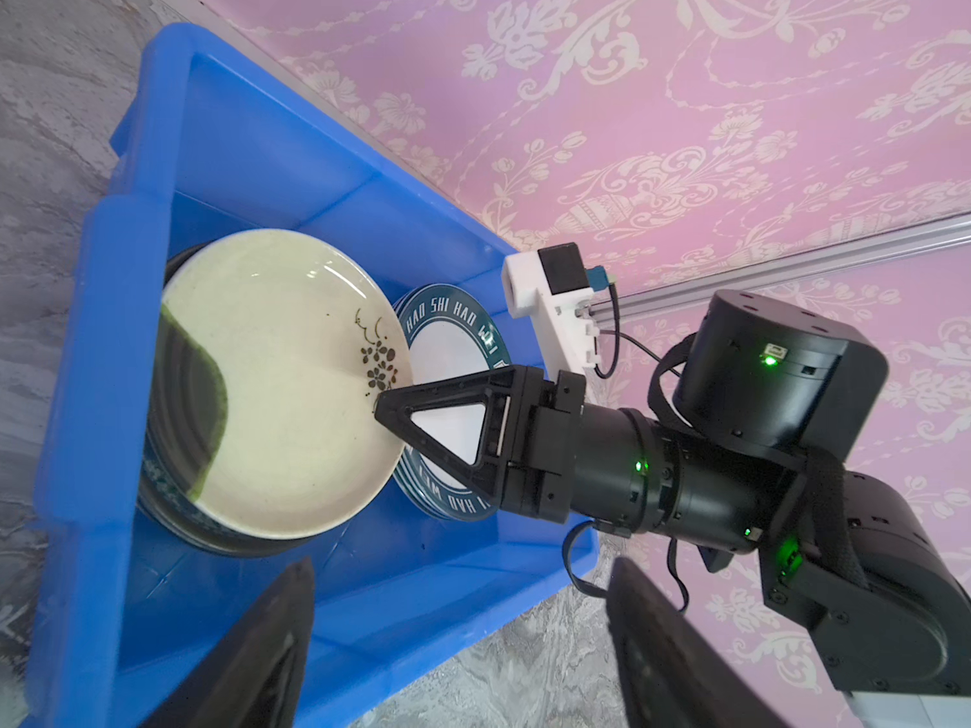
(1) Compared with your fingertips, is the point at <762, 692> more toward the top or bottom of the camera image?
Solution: bottom
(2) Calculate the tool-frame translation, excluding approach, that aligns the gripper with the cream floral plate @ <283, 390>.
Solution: 0.094 metres to the left; 0.043 metres down
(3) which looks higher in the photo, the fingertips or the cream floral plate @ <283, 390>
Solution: the cream floral plate @ <283, 390>
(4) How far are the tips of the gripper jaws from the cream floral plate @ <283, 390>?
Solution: roughly 0.171 metres
